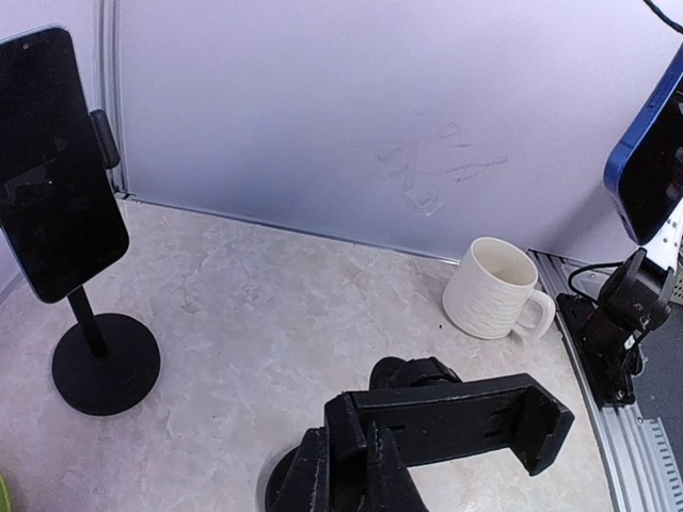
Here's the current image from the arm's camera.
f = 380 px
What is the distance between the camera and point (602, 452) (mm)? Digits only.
309
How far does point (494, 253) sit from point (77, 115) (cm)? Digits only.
44.3
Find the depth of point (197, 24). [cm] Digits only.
42.7
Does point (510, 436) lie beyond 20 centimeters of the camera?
No
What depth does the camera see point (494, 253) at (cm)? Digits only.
44.4
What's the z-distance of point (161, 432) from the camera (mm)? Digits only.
268
